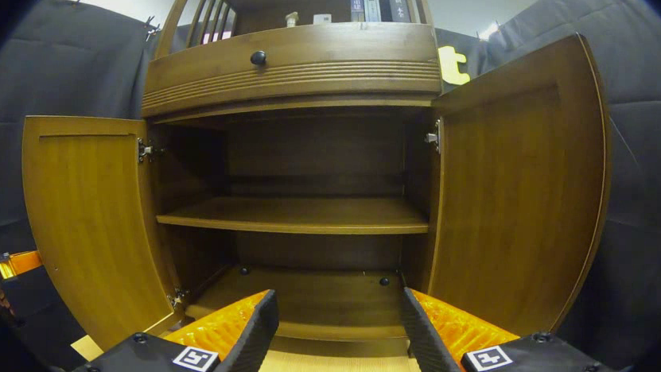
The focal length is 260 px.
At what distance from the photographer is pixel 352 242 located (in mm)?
778

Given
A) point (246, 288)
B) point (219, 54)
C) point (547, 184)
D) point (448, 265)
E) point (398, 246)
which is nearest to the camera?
point (547, 184)

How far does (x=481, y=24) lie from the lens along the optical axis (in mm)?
989

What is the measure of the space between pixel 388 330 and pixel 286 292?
0.298 m

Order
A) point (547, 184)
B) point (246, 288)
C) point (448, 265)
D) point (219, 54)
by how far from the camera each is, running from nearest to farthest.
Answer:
point (547, 184), point (448, 265), point (219, 54), point (246, 288)

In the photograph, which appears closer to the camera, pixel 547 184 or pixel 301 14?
pixel 547 184

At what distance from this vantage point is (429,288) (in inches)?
15.02

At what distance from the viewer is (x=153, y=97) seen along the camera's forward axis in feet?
1.272

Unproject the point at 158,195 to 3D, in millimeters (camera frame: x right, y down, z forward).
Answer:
(-368, 21, 459)

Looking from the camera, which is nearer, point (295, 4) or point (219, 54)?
point (219, 54)

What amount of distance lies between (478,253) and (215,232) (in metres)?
0.679

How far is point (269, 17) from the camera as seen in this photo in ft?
2.247

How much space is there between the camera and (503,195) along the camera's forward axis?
0.657 feet

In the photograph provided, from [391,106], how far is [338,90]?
91 millimetres

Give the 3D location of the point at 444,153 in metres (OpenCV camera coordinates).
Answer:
(0.165, -0.055, 0.343)

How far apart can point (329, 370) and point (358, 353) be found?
89mm

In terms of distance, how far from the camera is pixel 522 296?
6.01 inches

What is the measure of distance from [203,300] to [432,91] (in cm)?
72.3

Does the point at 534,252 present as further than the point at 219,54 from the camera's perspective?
No

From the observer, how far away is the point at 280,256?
31.28 inches

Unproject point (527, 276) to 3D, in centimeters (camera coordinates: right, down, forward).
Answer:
(16.1, 8.4, 15.2)

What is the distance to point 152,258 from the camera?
42.6 centimetres

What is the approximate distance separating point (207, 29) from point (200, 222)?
663mm
